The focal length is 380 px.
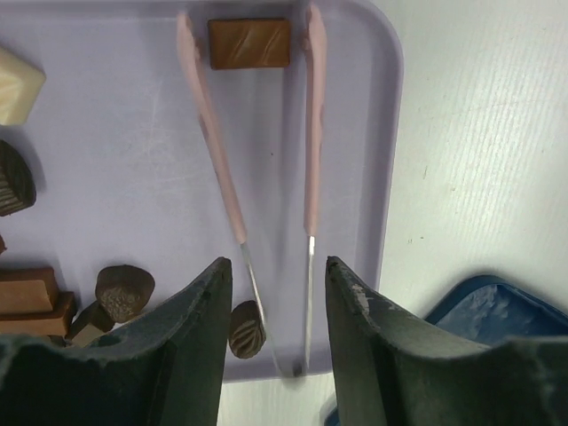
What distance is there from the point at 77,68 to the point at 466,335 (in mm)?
283

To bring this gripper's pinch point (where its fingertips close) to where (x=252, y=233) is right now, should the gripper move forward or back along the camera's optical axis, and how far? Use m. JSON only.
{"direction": "forward", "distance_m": 0.066}

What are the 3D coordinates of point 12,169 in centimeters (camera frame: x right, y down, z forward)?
(-12.2, -1.9, 17.1)

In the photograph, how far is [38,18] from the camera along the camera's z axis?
15.9 cm

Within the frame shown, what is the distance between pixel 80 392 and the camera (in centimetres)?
4.2

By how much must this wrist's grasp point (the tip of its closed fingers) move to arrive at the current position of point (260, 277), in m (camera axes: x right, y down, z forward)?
(-0.012, 0.019, 0.080)

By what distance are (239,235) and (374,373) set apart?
6.00 inches

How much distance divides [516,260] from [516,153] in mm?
75

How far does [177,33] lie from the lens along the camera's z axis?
0.549 ft

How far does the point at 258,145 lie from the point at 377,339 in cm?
13.9

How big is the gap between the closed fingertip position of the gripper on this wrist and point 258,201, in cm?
6.4

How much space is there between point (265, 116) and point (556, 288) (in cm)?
23.2

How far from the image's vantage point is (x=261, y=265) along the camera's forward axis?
0.225 meters

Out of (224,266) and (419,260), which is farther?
(419,260)

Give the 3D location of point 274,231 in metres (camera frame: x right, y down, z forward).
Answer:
(-0.005, 0.010, 0.216)

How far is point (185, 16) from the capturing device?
0.165 m

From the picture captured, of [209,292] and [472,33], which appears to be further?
[472,33]

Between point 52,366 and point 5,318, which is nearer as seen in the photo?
point 52,366

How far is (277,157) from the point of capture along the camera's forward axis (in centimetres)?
19.8

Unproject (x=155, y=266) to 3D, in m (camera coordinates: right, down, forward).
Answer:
(-0.073, 0.031, 0.217)

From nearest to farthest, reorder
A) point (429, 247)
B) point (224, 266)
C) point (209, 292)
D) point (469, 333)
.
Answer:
point (209, 292)
point (224, 266)
point (429, 247)
point (469, 333)

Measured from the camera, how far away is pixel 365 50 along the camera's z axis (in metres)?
0.180

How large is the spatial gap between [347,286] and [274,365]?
17.7cm

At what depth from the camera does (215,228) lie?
8.31 inches

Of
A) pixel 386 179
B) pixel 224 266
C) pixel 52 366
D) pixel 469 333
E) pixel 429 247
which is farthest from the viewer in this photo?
pixel 469 333

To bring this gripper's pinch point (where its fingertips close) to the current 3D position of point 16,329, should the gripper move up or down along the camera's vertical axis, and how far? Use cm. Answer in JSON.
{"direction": "down", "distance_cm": 4.3}

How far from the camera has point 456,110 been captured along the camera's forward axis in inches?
7.83
